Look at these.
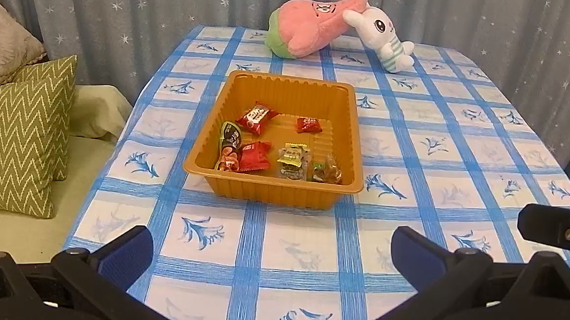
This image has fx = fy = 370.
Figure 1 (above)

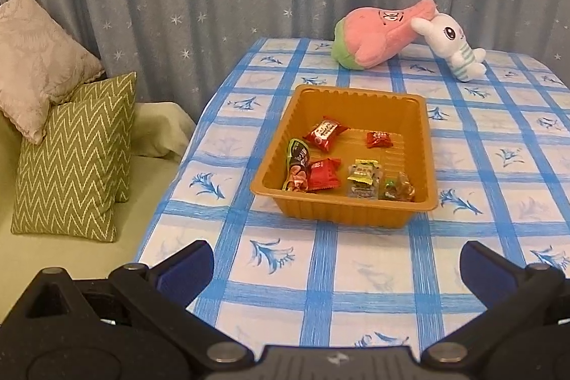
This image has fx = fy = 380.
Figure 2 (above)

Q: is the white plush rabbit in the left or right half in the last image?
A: right
